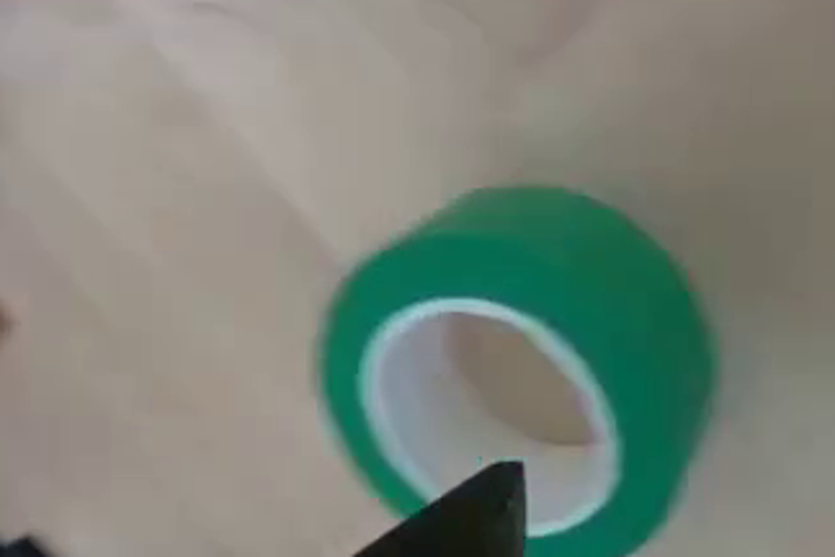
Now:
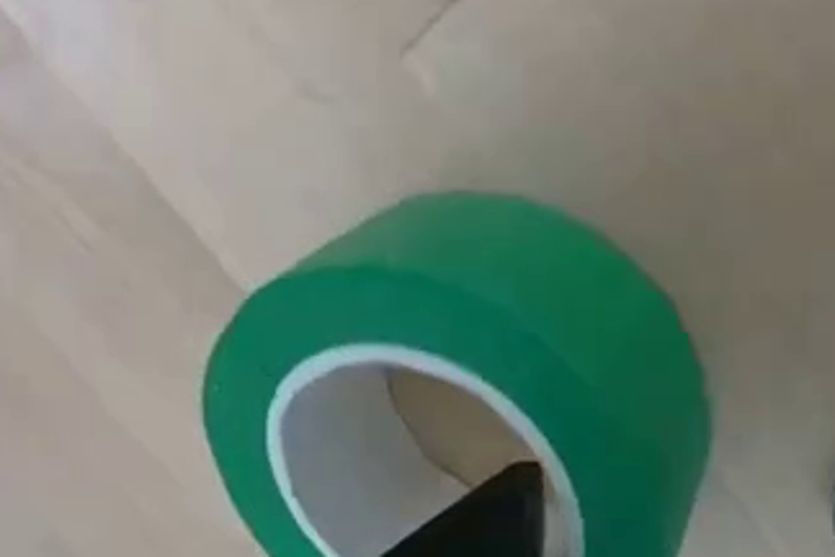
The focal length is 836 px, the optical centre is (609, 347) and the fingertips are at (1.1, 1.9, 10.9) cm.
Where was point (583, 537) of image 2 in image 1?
[619, 456]
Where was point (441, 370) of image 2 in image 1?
[508, 318]
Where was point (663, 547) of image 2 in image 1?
[678, 462]
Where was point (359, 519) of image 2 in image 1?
[450, 449]
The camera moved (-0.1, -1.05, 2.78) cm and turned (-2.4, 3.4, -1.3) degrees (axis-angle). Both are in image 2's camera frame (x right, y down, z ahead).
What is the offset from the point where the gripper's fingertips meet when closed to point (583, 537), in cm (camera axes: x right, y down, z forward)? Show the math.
Same point in image 1: (619, 456)
Lens distortion: small
Without the rotation = (619, 456) rotated by (2.4, -3.4, 1.3) degrees = (567, 420)
Shift in y = 420 - 537 = -117 px
Pixels from centre = 420 - 347 = 73 px
Depth = (focal length · move down - pixels from centre · move ahead) / shift = (836 · (-1.05) - 73 · 2.78) / (-117) = (-877.8 - 202.94) / (-117) = -1080.74 / (-117) = 9.2 cm
Right of the camera = (x - centre x) · depth / focal length = (583 - 609) · 9.2 / 836 = -0.3 cm
Down from the camera = (y - centre y) · depth / focal length = (537 - 347) · 9.2 / 836 = 2.1 cm
From the fingertips = (right, down, depth) - fingertips = (-0.3, 2.1, 9.2) - (1.1, 1.9, 10.9) = (-1.4, 0.2, -1.7) cm
Between the fingers? yes
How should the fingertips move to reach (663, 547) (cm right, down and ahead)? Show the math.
Same point in image 1: (678, 462)
Lens distortion: small
Without the rotation = (678, 462) rotated by (2.4, -3.4, 1.3) degrees = (626, 427)
Shift in y = 427 - 547 = -120 px
Pixels from centre = 427 - 347 = 80 px
Depth = (focal length · move down - pixels from centre · move ahead) / shift = (836 · (-1.05) - 80 · 2.78) / (-120) = (-877.8 - 222.4) / (-120) = -1100.2 / (-120) = 9.2 cm
Right of the camera = (x - centre x) · depth / focal length = (663 - 609) · 9.2 / 836 = 0.6 cm
Down from the camera = (y - centre y) · depth / focal length = (547 - 347) · 9.2 / 836 = 2.2 cm
From the fingertips = (right, down, depth) - fingertips = (0.6, 2.2, 9.2) - (1.1, 1.9, 10.9) = (-0.5, 0.3, -1.7) cm
Between the fingers? yes
